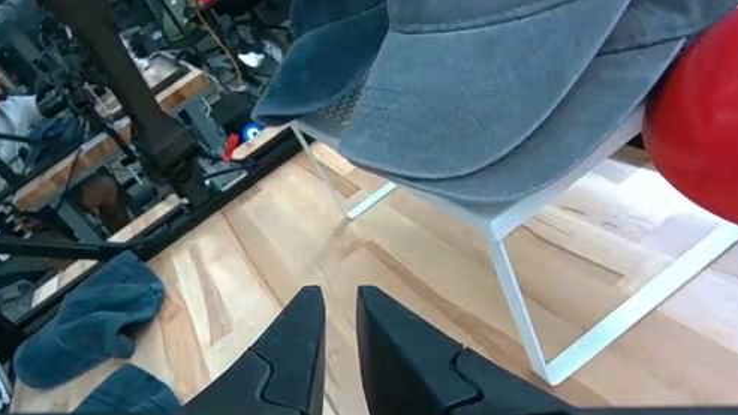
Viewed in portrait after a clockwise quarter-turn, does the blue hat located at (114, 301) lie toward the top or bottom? top
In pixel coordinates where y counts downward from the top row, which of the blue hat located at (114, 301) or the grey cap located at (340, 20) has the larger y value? the blue hat
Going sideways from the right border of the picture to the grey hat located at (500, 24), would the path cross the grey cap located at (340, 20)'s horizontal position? no
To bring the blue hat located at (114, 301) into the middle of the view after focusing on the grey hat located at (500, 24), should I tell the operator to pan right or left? left
